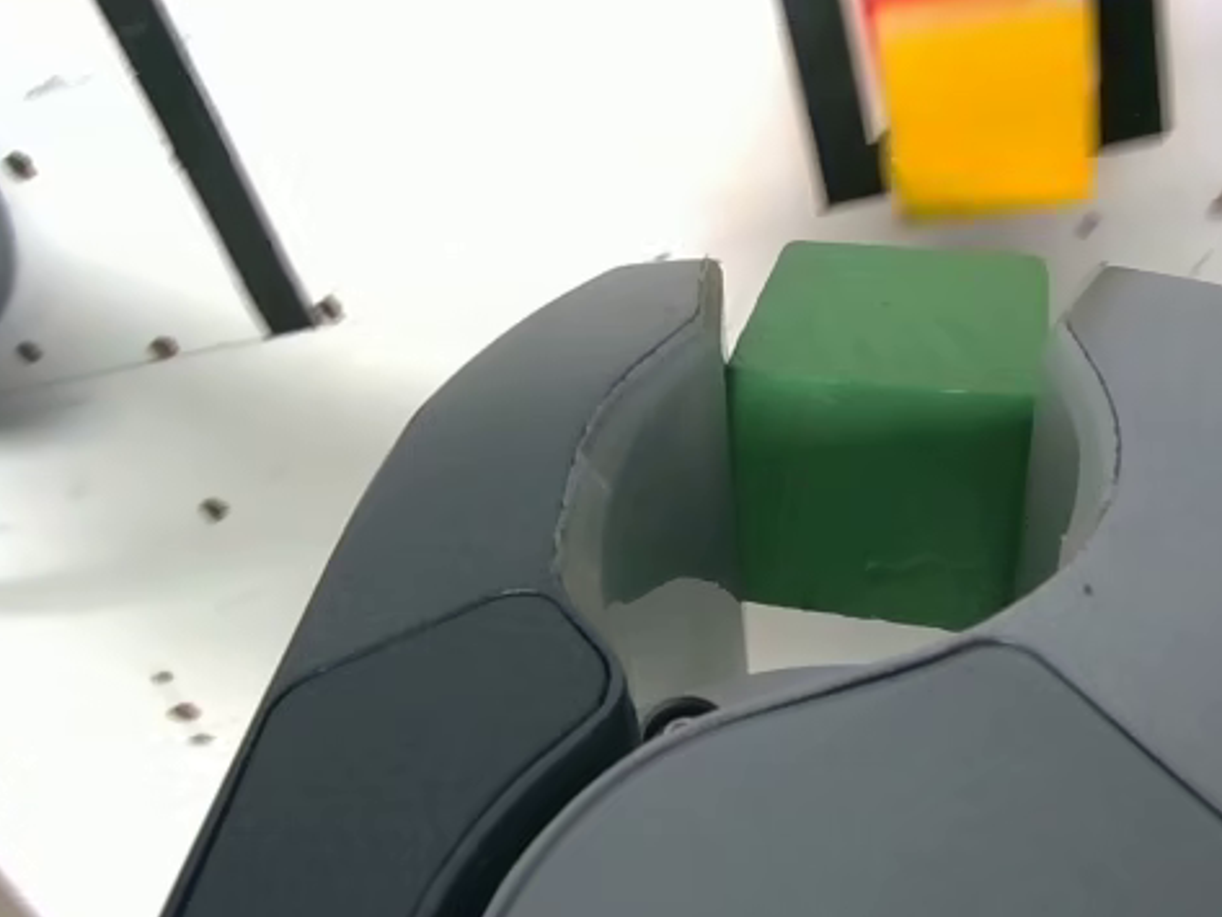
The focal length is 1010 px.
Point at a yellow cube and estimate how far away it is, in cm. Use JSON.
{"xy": [988, 65], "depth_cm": 19.5}
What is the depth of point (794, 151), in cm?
28.8
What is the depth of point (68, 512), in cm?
38.0
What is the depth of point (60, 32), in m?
0.291
